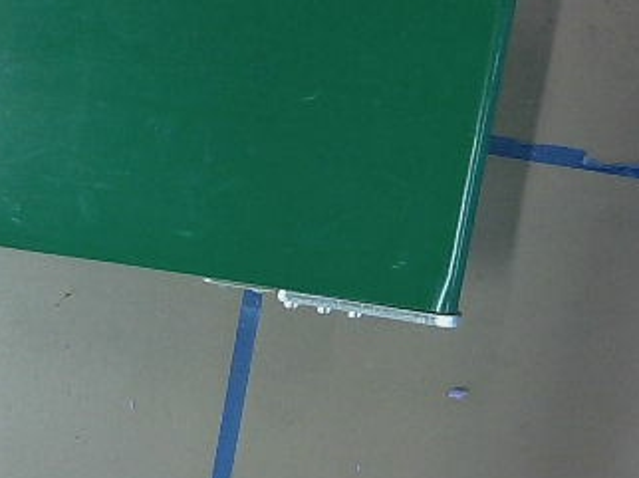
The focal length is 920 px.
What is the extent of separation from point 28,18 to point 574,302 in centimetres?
30.3

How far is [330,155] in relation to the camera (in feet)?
1.281

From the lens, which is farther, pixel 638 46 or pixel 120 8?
pixel 638 46

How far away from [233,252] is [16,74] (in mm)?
118

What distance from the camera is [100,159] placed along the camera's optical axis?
15.22 inches

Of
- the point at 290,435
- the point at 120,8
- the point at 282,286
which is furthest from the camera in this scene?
the point at 290,435

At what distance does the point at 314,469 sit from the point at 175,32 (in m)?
0.246

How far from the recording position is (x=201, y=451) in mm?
491

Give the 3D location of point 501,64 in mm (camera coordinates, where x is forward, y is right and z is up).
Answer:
(390, 78, 75)

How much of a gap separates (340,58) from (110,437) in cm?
24.0

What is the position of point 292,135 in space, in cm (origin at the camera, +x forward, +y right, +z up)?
(38.8, -1.1, 4.4)

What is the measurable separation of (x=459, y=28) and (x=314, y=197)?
94 millimetres

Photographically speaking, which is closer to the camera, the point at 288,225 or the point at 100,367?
the point at 288,225

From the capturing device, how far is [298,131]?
0.388 metres

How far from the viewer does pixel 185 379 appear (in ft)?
1.585

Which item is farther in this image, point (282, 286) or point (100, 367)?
point (100, 367)

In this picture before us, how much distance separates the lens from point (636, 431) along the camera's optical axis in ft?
1.638

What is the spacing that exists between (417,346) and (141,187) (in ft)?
0.580

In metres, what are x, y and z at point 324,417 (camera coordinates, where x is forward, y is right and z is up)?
(0.490, 0.003, -0.094)

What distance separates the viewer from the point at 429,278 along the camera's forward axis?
0.403m

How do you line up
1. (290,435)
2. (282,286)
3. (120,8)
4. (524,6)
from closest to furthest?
1. (120,8)
2. (282,286)
3. (524,6)
4. (290,435)

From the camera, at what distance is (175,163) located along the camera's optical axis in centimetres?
38.8

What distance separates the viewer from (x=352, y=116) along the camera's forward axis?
38.8 cm
